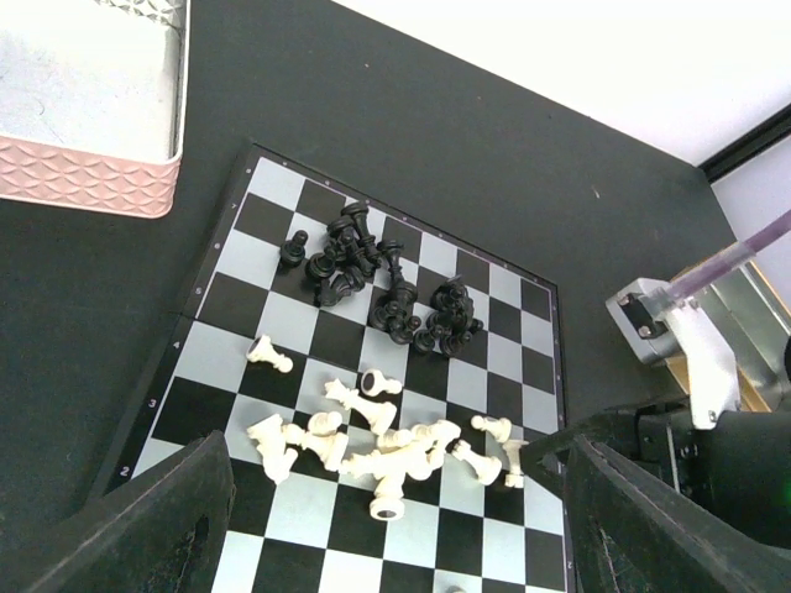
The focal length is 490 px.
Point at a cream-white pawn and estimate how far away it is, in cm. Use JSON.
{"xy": [487, 468], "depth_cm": 28.6}
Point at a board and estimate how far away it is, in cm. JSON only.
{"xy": [303, 534], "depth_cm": 23.4}
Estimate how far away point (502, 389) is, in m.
0.34
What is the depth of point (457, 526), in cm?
27.5
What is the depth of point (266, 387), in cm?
25.8
